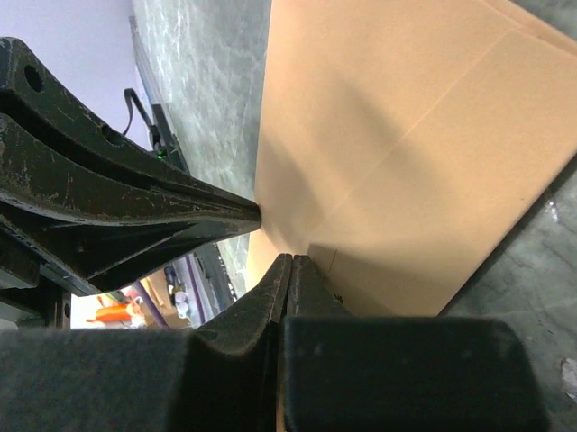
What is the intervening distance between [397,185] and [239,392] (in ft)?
0.195

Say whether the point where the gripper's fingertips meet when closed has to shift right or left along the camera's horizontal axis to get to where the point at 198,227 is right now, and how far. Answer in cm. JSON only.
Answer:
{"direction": "left", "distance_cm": 4.3}

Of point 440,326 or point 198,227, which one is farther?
point 198,227

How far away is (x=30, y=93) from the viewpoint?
11.6cm

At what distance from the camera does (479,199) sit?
7.0 cm

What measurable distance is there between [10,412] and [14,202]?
0.091 metres

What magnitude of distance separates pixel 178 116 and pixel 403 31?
0.342 m

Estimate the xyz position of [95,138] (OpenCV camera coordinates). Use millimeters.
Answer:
(-67, -27, 139)

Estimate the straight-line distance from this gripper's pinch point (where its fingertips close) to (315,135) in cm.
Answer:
5.1

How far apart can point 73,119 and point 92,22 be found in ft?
1.828

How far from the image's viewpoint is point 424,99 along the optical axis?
77mm

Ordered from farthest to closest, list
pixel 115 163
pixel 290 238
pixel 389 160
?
pixel 290 238, pixel 115 163, pixel 389 160

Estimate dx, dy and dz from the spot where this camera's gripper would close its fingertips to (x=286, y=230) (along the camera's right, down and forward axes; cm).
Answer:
(-0.4, -1.2, 1.8)

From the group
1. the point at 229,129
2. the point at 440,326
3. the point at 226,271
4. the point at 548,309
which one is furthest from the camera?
the point at 226,271

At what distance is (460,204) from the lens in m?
0.075

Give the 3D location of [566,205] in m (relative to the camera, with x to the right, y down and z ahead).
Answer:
(0.042, -0.002, 0.056)

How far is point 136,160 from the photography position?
0.152 m

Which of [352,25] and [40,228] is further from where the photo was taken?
[40,228]

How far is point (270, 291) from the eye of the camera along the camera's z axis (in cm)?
10.4

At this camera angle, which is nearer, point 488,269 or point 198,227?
point 488,269

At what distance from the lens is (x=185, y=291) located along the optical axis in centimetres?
75.1

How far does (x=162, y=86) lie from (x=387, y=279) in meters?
0.421

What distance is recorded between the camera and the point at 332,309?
90 mm

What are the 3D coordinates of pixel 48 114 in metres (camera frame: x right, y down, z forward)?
(-0.072, -0.030, 0.121)

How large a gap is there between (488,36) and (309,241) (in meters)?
0.097

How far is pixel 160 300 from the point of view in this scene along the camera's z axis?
78.7 cm

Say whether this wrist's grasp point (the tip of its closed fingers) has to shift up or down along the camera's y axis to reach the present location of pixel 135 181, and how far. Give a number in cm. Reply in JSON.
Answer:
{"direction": "up", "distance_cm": 3.1}
